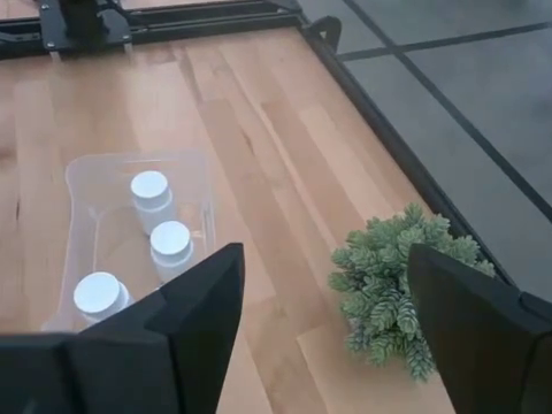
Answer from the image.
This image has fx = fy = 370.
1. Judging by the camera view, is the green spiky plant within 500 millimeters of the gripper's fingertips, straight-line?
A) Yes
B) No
A
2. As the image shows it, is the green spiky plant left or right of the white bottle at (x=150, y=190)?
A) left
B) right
B
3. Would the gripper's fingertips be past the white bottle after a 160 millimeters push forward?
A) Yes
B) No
B
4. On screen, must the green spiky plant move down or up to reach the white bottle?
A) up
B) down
A
